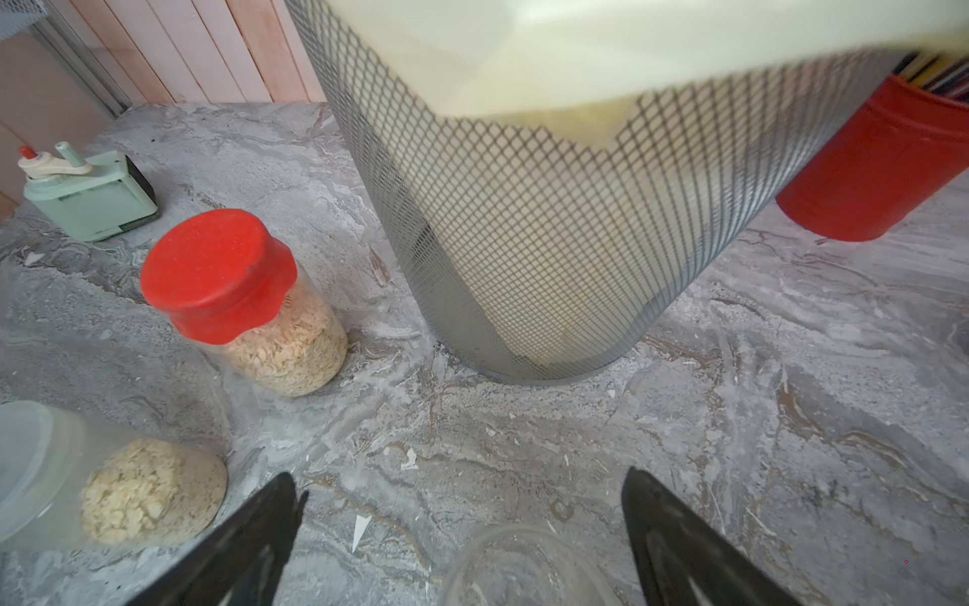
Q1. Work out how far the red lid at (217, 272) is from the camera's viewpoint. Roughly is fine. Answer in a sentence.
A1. The red lid at (217, 272) appears at a camera distance of 0.18 meters.

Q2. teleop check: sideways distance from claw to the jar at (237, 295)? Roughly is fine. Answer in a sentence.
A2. The lateral shift required before the jaws line up with the jar at (237, 295) is 0.12 meters to the left.

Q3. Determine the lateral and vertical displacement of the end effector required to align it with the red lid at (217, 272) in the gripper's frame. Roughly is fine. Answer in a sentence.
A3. To center the red lid at (217, 272) on the tool axis, the gripper moves 0.13 meters to the left and 0.02 meters up.

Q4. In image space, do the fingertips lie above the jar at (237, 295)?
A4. No.

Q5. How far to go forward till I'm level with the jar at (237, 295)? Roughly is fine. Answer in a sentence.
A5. Projected onto the approach axis, the distance from the fingertips to the jar at (237, 295) comes to 0.09 meters.

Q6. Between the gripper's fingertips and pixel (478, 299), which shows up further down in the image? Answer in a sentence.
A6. The gripper's fingertips are further down in the image.

